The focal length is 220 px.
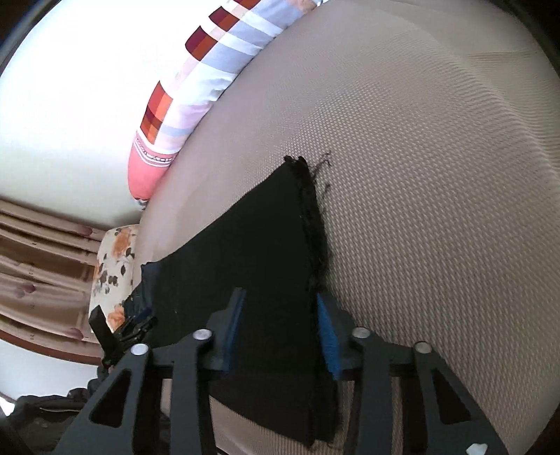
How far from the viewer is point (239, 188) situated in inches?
8.55

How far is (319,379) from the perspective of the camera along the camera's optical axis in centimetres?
10.2

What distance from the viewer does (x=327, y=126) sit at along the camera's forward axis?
142 millimetres

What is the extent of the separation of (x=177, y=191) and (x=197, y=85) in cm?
23.2

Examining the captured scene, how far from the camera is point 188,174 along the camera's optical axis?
389 millimetres

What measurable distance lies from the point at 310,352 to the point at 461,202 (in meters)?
0.11

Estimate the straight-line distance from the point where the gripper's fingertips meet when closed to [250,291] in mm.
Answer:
42

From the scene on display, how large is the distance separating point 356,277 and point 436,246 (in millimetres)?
46

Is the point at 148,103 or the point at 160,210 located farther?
the point at 160,210

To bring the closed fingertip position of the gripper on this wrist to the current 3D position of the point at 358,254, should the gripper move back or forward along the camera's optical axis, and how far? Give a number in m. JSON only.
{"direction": "back", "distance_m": 0.020}

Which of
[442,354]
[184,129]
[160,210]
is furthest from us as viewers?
[160,210]

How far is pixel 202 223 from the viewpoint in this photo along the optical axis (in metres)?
0.27

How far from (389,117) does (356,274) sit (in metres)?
0.10

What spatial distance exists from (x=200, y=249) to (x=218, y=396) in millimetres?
172

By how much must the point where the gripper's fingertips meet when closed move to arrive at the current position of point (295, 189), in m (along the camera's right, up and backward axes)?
(0.011, 0.070, -0.017)

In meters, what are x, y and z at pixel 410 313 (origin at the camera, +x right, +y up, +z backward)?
(0.061, -0.035, -0.082)

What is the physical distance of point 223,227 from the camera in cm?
21.5

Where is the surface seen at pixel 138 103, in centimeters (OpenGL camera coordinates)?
(-39.5, 38.0, -42.6)

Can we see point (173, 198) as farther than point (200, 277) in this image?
Yes

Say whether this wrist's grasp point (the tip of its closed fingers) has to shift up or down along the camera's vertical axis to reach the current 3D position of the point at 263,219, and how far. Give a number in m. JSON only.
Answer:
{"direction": "up", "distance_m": 0.051}

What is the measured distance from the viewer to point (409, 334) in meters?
0.08

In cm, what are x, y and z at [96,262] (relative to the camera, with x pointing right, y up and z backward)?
(-104.7, -14.0, -91.6)

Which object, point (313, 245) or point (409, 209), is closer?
point (409, 209)

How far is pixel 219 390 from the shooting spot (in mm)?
173

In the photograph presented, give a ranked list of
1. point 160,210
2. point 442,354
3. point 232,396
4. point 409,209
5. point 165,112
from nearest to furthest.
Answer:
point 442,354, point 409,209, point 232,396, point 165,112, point 160,210

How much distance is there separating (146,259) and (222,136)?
0.51 meters

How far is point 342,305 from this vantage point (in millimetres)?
110
